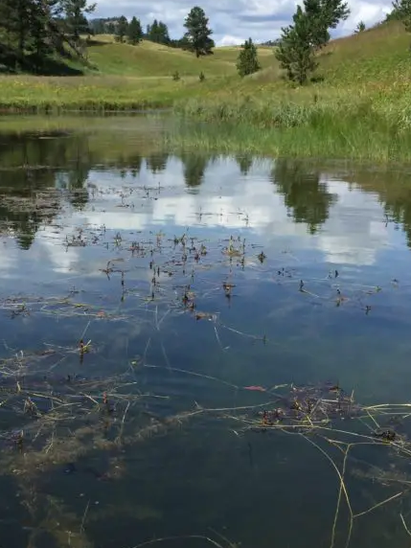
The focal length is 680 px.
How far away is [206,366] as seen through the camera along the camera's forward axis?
493 cm

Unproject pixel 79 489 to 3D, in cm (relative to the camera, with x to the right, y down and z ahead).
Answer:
(-63, 109, 339)

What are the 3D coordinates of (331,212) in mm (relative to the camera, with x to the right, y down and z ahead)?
(2007, -988, 11276)

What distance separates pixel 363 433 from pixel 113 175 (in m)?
12.5

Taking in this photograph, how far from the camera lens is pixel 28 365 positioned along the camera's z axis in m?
4.82

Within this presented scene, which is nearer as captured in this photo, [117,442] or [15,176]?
[117,442]

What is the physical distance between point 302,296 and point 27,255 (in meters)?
3.36

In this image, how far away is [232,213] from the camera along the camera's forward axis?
11.1m

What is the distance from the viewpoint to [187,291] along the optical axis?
6.69m

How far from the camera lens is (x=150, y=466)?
3.65 meters

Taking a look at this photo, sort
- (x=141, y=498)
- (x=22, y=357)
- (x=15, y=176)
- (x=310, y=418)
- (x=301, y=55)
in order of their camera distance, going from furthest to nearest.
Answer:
(x=301, y=55) > (x=15, y=176) > (x=22, y=357) > (x=310, y=418) > (x=141, y=498)

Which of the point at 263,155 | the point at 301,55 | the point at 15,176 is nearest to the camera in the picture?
the point at 15,176

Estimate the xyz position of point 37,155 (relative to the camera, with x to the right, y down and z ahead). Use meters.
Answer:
(-4.74, -3.34, 19.16)

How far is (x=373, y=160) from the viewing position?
17865 mm

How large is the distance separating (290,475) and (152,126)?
2942 cm

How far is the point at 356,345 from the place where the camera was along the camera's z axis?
547 centimetres

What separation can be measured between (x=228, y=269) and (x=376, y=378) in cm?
301

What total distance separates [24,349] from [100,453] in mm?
1641

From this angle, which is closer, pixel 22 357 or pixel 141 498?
pixel 141 498

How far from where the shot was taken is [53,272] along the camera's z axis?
729 cm

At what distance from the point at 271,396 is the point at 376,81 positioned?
77.8ft

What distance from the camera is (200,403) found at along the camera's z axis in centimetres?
435

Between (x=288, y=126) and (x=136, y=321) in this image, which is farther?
(x=288, y=126)
